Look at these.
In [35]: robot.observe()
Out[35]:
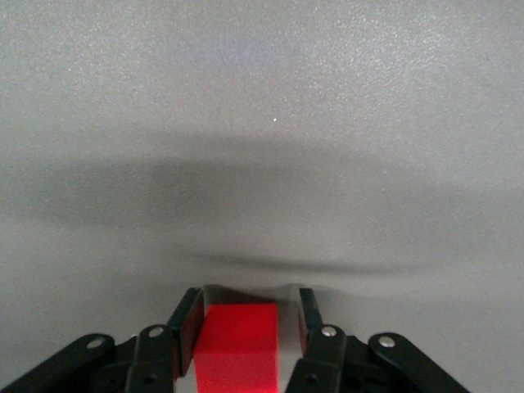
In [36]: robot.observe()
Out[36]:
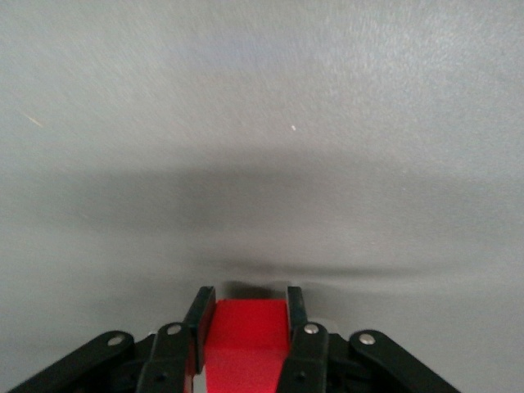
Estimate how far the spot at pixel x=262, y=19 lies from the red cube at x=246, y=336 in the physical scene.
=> 13.5 cm
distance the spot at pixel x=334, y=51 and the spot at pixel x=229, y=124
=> 5.6 cm
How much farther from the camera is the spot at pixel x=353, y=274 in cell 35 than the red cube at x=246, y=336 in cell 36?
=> 2.2 cm
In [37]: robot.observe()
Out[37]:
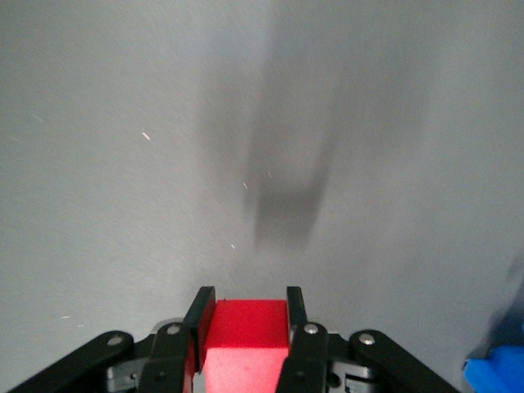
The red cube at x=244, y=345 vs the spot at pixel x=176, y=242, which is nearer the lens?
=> the red cube at x=244, y=345
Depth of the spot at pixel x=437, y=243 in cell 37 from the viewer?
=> 23.6 cm
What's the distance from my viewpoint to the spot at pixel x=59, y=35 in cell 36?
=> 14.2 cm
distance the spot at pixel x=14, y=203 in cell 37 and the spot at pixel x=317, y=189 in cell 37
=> 20.0 cm
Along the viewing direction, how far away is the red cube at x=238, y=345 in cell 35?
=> 13.0 cm
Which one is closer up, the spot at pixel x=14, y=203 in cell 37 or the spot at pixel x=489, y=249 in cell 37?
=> the spot at pixel x=14, y=203 in cell 37
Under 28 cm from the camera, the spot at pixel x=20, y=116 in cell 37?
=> yes
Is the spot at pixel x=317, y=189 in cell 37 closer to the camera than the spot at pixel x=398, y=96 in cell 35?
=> no
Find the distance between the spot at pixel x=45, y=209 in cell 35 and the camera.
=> 14.8 cm
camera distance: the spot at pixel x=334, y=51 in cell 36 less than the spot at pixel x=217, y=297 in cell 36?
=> yes
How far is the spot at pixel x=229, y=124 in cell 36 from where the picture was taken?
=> 14.6 cm
